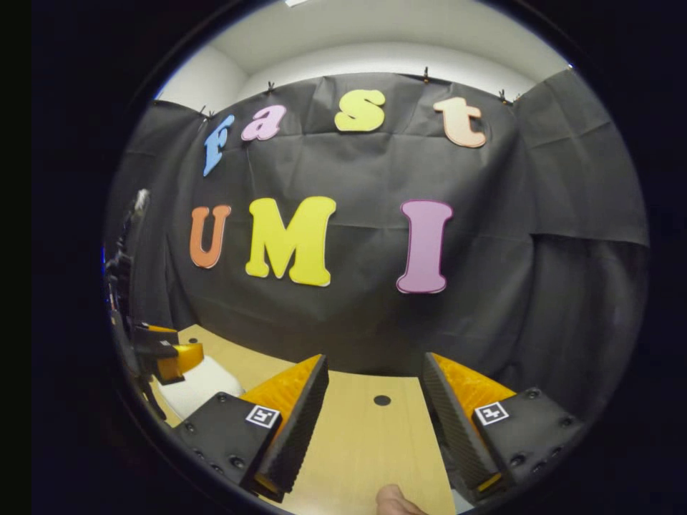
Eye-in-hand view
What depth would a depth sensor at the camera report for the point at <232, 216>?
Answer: About 85 centimeters.
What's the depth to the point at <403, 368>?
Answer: About 71 centimeters.
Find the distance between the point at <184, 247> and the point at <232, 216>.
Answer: About 35 centimeters.
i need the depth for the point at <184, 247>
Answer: About 93 centimeters.
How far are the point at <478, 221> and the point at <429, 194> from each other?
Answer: About 19 centimeters.
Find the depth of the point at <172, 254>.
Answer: About 94 centimeters.
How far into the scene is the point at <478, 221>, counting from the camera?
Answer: About 67 centimeters.
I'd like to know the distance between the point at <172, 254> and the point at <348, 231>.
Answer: About 91 centimeters.
